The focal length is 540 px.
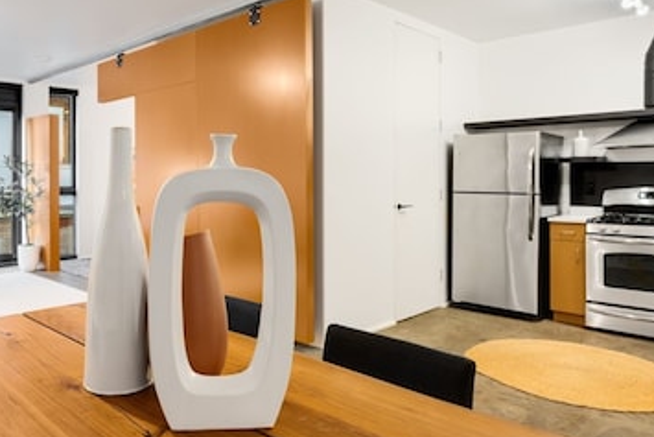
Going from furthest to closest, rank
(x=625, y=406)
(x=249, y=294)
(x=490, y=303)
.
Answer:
(x=490, y=303)
(x=249, y=294)
(x=625, y=406)

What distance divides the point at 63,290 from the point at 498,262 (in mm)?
4427

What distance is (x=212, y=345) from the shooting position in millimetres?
1007

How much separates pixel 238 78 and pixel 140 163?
1.64 m

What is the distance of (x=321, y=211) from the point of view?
393cm

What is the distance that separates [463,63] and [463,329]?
8.73ft

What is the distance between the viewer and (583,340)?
4670mm

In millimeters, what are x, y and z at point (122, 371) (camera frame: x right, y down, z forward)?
(-402, 300, 1009)

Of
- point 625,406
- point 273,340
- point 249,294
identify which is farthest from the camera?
point 249,294

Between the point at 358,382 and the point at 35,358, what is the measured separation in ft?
2.46

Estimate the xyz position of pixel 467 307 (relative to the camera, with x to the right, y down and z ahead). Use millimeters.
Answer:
(1266, 825, 5477)

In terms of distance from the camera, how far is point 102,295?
3.19 feet

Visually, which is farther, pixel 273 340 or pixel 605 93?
pixel 605 93

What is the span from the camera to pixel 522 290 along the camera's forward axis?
5177mm

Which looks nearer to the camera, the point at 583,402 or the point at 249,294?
the point at 583,402

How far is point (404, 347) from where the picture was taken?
4.62 ft

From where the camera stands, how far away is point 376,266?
444 cm

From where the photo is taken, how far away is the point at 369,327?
14.5ft

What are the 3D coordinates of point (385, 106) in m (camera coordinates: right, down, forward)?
(0.45, -0.93, 4.52)

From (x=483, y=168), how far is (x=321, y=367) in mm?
4283

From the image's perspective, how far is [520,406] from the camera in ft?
10.6

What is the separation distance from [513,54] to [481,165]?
136 cm
